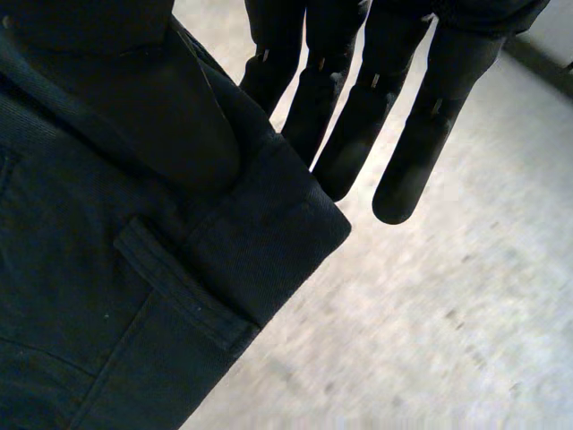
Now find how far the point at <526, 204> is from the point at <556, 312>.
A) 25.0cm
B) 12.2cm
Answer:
A
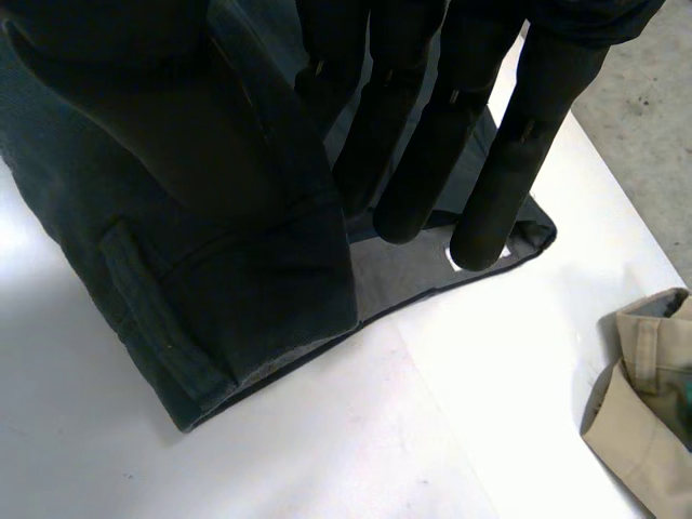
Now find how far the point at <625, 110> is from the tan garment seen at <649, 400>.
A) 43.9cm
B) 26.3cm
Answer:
A
